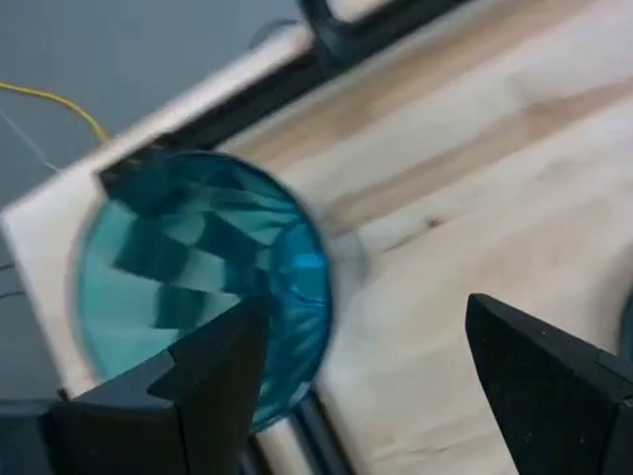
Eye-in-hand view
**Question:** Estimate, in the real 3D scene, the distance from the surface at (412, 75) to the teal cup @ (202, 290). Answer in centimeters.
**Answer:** Approximately 19.5 cm

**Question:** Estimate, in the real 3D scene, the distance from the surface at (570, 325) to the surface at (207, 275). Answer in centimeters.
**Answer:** Approximately 22.9 cm

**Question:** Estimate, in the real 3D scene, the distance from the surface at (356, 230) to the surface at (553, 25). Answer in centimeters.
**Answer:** Approximately 16.8 cm

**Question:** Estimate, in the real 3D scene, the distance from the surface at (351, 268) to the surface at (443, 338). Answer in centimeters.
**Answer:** Approximately 7.3 cm

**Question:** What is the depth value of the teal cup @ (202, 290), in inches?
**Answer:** Approximately 11.4 in

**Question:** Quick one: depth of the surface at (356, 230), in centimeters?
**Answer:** Approximately 27.6 cm

